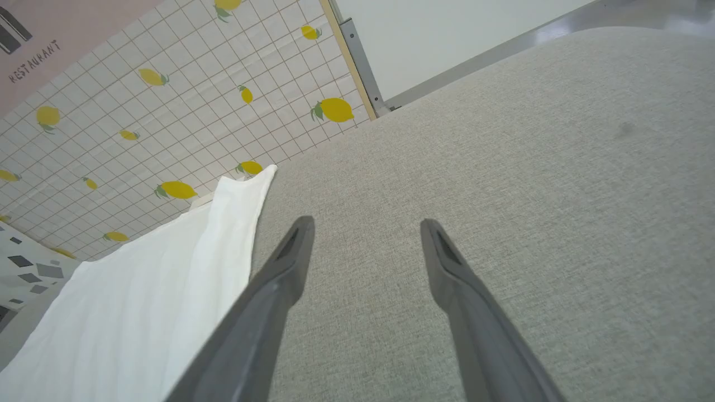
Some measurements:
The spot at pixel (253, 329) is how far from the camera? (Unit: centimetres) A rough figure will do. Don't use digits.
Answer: seven centimetres
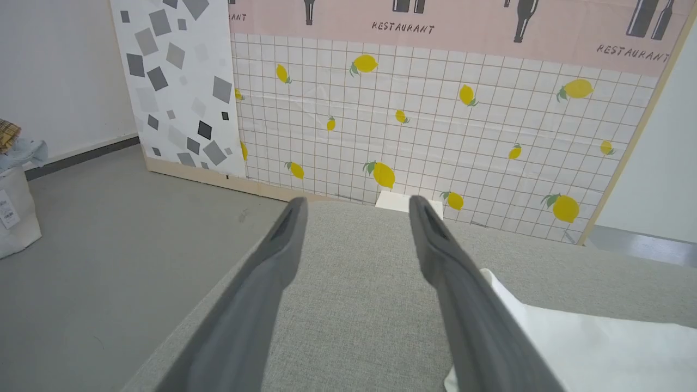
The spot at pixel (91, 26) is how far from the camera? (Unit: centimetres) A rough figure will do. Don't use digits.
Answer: one hundred twenty-three centimetres
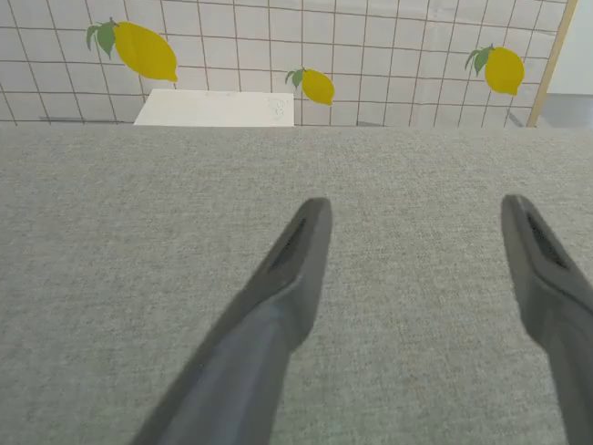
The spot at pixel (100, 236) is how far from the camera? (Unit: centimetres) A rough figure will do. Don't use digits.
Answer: twenty centimetres
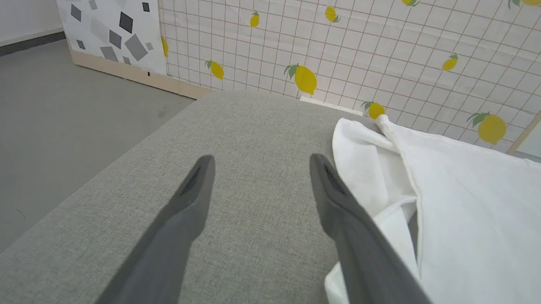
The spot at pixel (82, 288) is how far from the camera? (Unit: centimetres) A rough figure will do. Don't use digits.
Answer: fifteen centimetres
